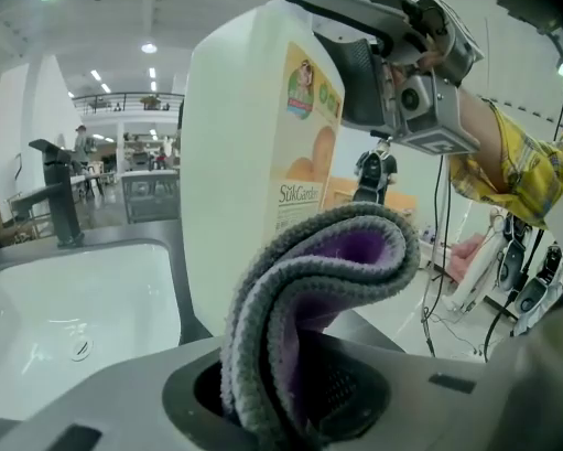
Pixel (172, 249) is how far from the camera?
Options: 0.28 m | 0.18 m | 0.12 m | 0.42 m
0.28 m
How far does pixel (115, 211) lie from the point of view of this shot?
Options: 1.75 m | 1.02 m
1.75 m
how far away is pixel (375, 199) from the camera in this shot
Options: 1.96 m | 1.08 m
1.96 m
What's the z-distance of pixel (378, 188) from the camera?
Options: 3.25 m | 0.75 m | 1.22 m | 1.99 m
1.99 m
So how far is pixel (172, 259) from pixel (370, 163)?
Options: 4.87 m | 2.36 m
2.36 m
